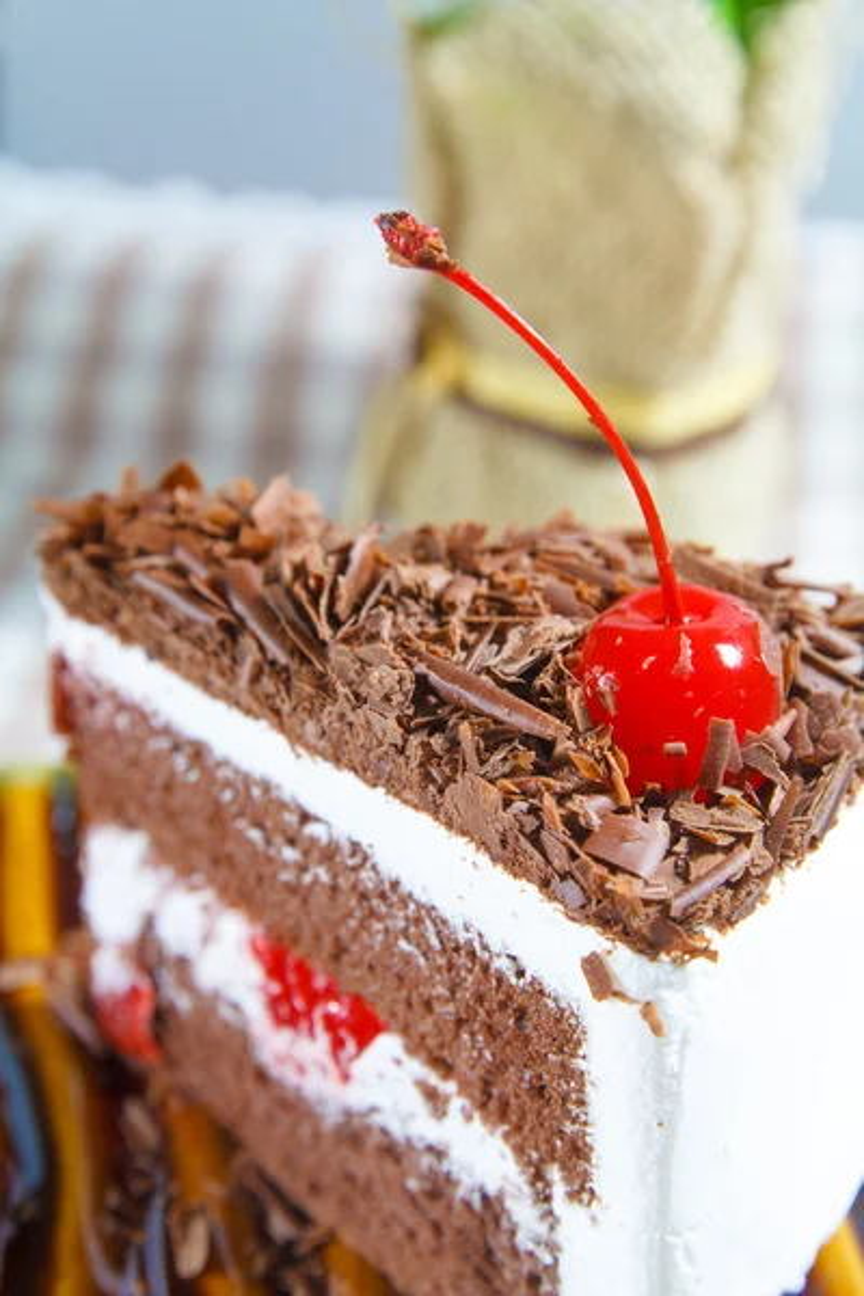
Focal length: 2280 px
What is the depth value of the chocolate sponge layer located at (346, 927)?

26.9 cm

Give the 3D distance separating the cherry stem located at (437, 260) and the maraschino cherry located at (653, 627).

4.3 cm

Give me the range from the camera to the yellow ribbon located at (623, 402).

39.9 cm

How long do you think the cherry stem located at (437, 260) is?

4.8 cm

